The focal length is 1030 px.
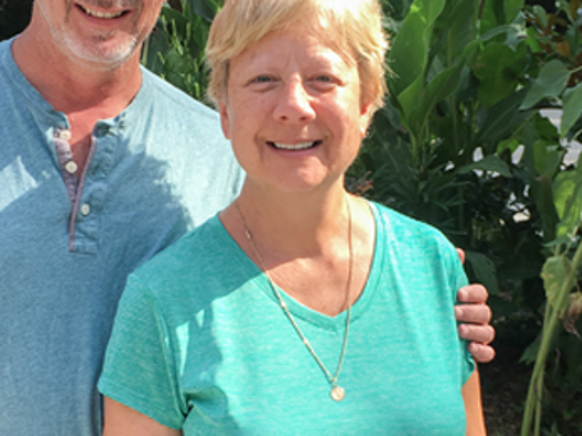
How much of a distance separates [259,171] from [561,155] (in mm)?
1498

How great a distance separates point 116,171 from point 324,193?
0.36 meters

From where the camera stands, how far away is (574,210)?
2049 millimetres

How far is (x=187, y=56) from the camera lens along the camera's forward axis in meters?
3.89

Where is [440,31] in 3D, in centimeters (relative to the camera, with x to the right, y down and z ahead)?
(49, -62, 336)

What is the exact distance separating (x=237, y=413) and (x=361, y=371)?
201 millimetres

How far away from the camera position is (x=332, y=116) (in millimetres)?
1544

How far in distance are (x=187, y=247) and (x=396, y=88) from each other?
1.70 m

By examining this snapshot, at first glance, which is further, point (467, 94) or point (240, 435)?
point (467, 94)

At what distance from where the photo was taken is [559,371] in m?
3.53

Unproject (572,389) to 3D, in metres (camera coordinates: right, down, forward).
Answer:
(0.92, 0.56, 3.33)

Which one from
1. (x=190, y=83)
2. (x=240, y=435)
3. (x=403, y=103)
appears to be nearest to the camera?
(x=240, y=435)

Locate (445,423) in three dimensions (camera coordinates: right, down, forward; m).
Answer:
(0.24, 0.32, 1.58)

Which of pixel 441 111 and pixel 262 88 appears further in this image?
pixel 441 111

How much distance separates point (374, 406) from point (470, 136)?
6.61 feet

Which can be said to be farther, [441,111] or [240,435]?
[441,111]

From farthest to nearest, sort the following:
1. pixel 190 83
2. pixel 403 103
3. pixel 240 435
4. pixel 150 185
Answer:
pixel 190 83, pixel 403 103, pixel 150 185, pixel 240 435

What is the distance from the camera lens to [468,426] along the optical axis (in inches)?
69.4

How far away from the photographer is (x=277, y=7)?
152 centimetres

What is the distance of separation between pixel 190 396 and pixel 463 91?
7.02ft

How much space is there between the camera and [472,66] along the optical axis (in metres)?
3.31

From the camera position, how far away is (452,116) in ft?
11.0

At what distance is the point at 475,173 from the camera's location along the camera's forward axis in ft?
11.6
